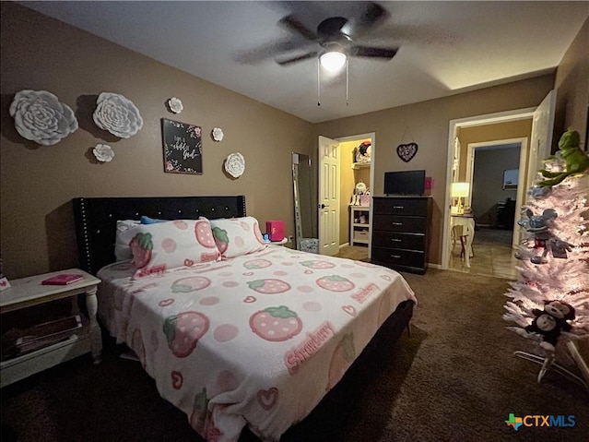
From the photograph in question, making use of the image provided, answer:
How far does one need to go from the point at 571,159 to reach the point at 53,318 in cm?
384

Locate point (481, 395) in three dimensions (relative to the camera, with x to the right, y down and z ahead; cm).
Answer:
(110, 102, 145)

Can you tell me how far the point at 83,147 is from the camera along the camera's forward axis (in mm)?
2033

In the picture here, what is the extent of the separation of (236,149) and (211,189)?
655 millimetres

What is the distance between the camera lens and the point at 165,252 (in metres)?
1.87

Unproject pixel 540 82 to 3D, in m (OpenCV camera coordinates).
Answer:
(2.87, -1.61, 2.88)

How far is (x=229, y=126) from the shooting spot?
3.16 meters

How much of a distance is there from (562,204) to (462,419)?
1459 millimetres

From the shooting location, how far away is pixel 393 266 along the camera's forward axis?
150 inches

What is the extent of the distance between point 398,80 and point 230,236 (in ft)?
8.72

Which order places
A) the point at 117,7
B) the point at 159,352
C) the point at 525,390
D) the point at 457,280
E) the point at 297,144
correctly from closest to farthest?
1. the point at 159,352
2. the point at 525,390
3. the point at 117,7
4. the point at 457,280
5. the point at 297,144

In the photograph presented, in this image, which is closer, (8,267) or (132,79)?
(8,267)

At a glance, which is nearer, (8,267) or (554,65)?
(8,267)

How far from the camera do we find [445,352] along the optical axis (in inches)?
72.2

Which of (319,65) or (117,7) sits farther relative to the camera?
(319,65)

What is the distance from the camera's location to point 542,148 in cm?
256

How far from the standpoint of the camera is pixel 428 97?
3485 mm

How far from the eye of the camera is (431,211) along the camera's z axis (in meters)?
3.71

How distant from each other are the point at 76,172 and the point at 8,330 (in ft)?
3.96

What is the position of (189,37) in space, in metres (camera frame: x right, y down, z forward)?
(-0.90, -1.56, 2.10)

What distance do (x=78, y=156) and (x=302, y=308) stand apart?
7.17 feet

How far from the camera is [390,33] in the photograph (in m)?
2.07

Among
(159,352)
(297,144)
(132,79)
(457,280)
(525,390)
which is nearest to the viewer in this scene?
(159,352)
